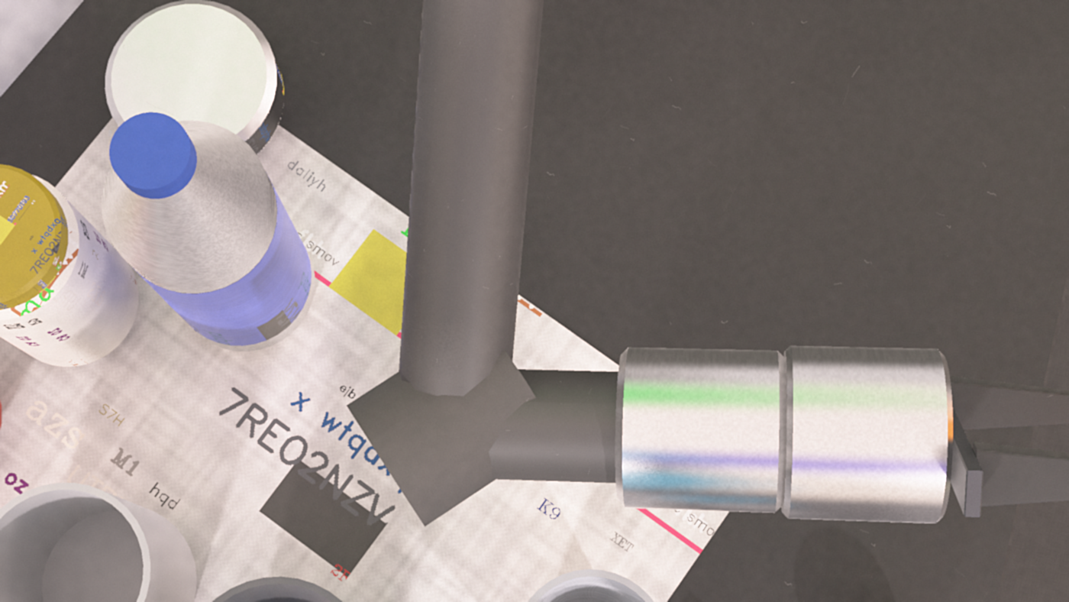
| distance camera to the bottle at (207,230) | 24.9 in |
| straight-line distance the can at (198,70) to pixel (159,17) | 1.4 in |
| pixel (330,374)–the bottle at (207,230) distance | 7.0 in |
| depth at the can at (198,70) | 31.2 in |
| pixel (15,224) to pixel (530,270) straight line | 10.1 in |
| depth of pixel (15,224) | 26.3 in |
| sensor-to-pixel (12,76) distance | 32.4 in |
